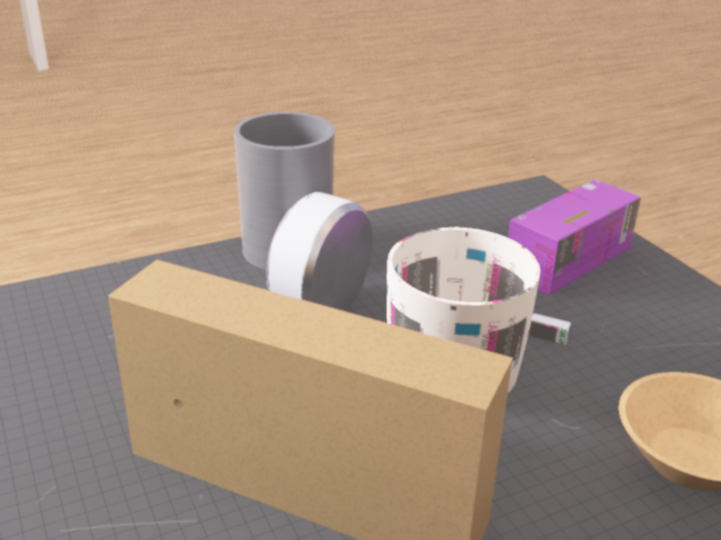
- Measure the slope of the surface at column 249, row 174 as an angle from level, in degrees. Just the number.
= 89
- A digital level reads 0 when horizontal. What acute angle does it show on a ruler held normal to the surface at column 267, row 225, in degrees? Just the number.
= 1
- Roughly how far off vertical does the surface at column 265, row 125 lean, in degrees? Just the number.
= 0
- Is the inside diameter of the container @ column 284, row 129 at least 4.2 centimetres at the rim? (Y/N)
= Y
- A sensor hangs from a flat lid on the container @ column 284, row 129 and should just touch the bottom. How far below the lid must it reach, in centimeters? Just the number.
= 9.8
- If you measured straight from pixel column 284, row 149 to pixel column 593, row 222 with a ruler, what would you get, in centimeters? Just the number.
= 23.0
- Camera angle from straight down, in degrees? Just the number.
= 59
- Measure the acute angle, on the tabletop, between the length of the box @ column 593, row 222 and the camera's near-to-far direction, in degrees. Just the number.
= 47
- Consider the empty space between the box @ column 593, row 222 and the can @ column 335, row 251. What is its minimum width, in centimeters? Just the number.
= 10.6
